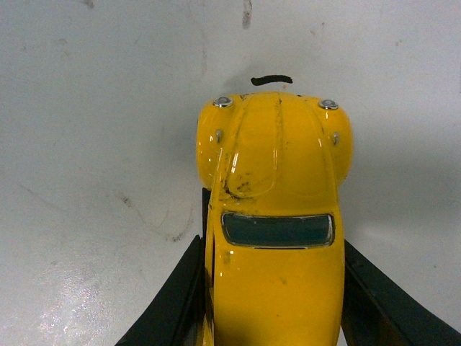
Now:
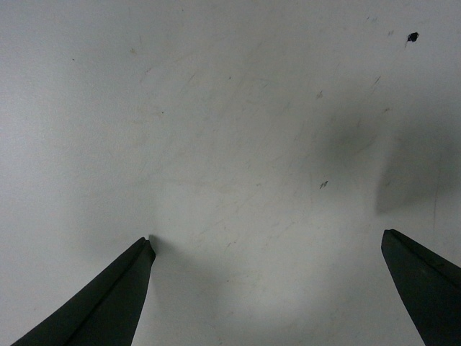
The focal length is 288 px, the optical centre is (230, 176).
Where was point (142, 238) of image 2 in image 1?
on the gripper
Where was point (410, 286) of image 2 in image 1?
on the gripper
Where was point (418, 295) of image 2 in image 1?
on the gripper
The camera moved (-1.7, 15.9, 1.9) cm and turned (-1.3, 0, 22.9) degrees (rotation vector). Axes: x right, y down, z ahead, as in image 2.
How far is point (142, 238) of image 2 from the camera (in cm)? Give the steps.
In image 1: it moves with the camera, so can't triangulate
Depth by eye ≈ 9.9 cm
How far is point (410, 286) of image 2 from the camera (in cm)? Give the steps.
In image 1: it moves with the camera, so can't triangulate
Depth by eye ≈ 8.5 cm
